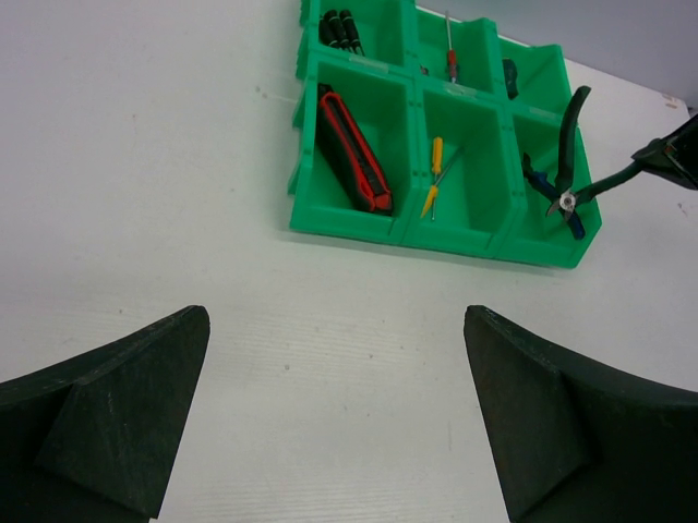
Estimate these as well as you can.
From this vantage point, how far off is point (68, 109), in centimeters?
40.9
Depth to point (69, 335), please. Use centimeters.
34.9
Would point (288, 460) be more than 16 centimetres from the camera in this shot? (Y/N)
Y
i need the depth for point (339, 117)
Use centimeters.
44.5
